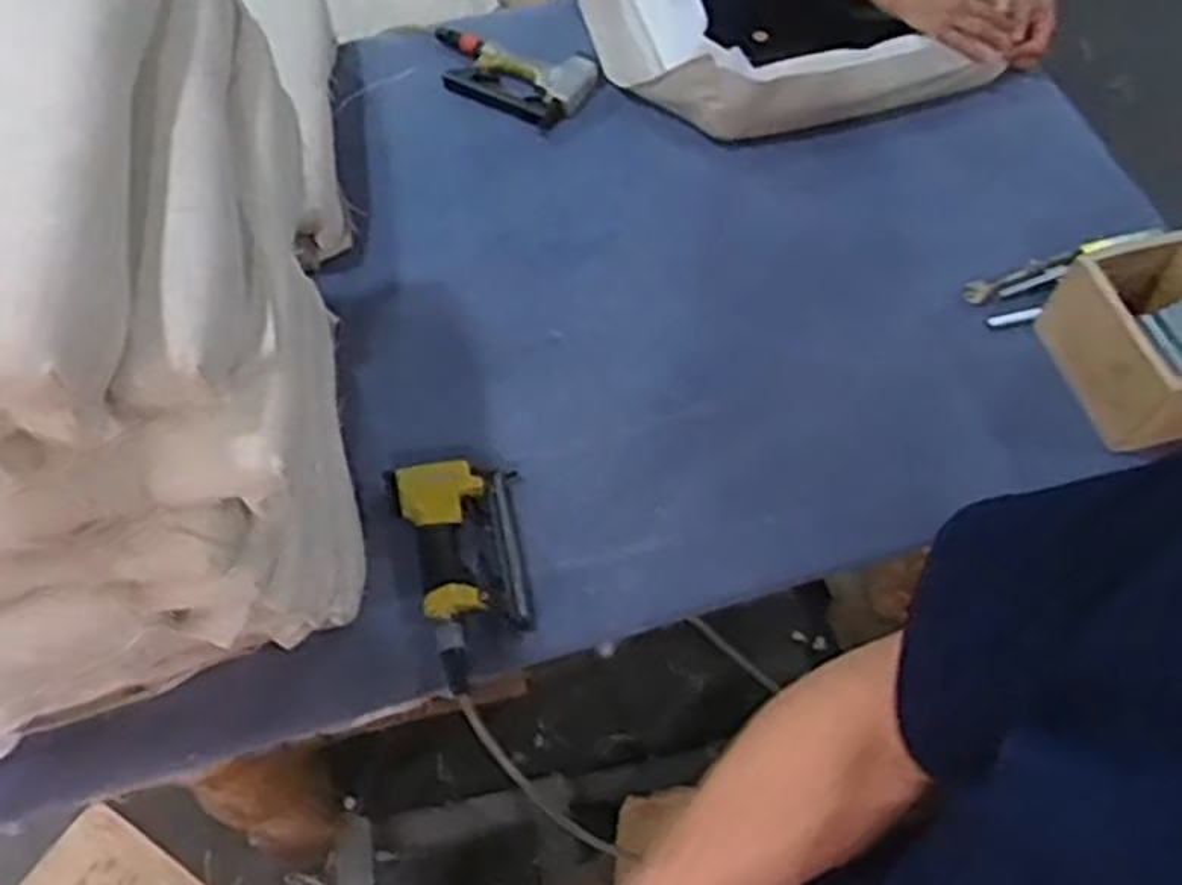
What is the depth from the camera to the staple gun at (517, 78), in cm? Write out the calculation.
Edges: (434, 36), (599, 70)
Real span across the line of sight ≈ 24.6 cm
Span in the image = √((599 − 434)² + (70 − 36)²) = 168 px
Focal length ≈ 990 px
Depth = focal length × real span ÷ span in the image = 990 × 24.6 ÷ 168 = 145.0 cm
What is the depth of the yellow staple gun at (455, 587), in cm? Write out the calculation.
Edges: (407, 466), (469, 693)
Real span across the line of sight ≈ 25.0 cm
Span in the image = √((469 − 407)² + (693 − 466)²) = 235 px
Depth = focal length × real span ÷ span in the image = 990 × 25.0 ÷ 235 = 105.3 cm
